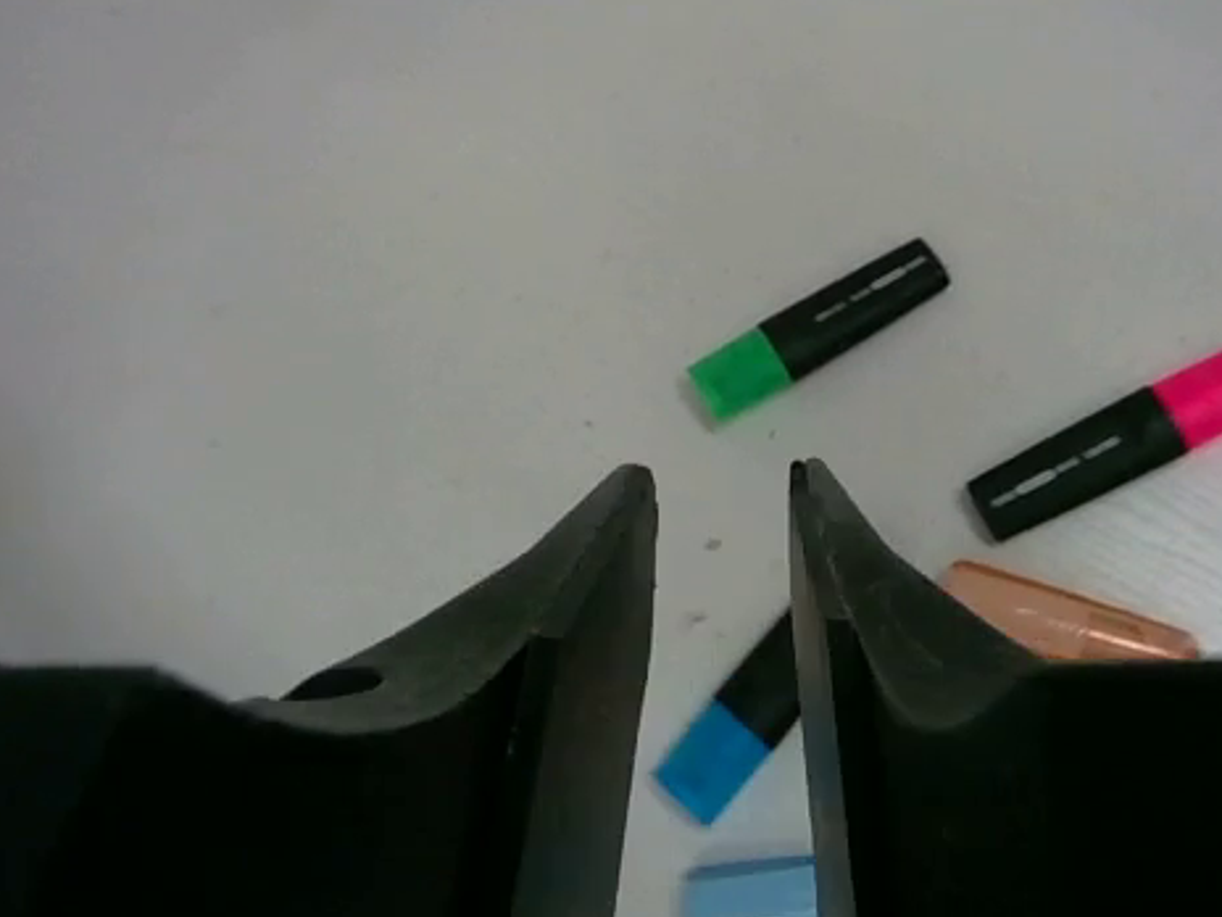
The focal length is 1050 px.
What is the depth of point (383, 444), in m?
0.422
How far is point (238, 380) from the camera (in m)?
0.446
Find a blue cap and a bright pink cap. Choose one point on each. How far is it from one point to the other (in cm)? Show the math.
Blue cap: at (720, 752), depth ≈ 33.9 cm
Bright pink cap: at (1212, 396), depth ≈ 35.3 cm
Gap across the image ≈ 20.3 cm
Depth gap = 35.3 - 33.9 = 1.4 cm
Total distance = sqrt(gap across the image^2 + depth gap^2) = sqrt(20.3^2 + 1.4^2) = 20.3 cm
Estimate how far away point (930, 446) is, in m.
0.382
